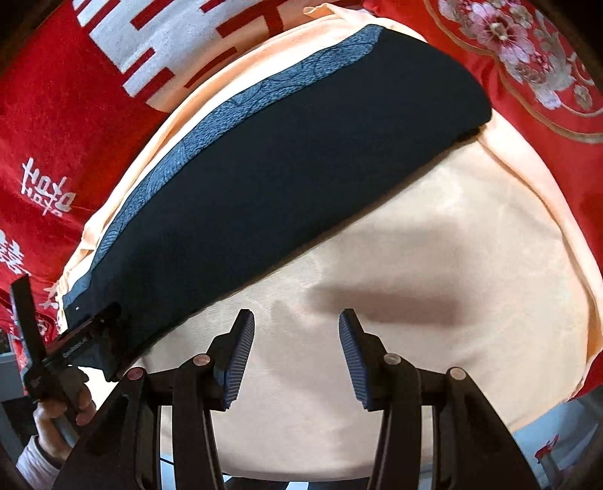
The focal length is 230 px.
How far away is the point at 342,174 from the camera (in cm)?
15.5

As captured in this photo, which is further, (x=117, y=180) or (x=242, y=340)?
(x=117, y=180)

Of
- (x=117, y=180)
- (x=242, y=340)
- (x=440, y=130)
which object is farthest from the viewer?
(x=117, y=180)

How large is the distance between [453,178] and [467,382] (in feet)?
0.452

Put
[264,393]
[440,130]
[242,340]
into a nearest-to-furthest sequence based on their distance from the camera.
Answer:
1. [242,340]
2. [440,130]
3. [264,393]

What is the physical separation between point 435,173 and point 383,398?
0.150m

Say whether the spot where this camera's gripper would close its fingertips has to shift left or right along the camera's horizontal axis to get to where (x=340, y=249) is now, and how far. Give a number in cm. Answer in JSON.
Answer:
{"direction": "right", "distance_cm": 2.9}

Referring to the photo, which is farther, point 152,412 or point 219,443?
point 219,443

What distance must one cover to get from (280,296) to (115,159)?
33.3 centimetres

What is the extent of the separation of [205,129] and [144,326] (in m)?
0.230

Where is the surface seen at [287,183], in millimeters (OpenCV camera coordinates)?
(-7, -55, 168)

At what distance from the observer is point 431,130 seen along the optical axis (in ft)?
0.437

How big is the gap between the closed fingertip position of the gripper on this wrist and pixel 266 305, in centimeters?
5.1

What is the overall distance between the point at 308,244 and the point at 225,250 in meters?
0.069

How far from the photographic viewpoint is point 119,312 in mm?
228

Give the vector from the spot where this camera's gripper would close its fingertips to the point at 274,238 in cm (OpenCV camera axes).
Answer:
(-1.7, -5.0, 4.0)

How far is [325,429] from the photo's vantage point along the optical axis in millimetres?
154

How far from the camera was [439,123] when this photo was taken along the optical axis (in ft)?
0.428

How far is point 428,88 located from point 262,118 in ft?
0.487

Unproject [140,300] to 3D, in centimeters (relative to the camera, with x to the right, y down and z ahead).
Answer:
(-18.4, 5.1, 22.3)

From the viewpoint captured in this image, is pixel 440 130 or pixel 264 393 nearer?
pixel 440 130

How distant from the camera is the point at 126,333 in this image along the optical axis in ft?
0.765

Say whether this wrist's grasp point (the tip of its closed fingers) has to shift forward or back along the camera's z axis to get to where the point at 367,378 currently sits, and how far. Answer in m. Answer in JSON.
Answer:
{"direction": "back", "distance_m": 0.057}

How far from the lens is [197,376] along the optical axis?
70mm

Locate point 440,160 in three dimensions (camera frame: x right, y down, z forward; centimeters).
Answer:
(10.6, -7.1, 13.7)

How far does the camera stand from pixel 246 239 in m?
0.177

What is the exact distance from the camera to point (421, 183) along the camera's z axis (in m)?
0.142
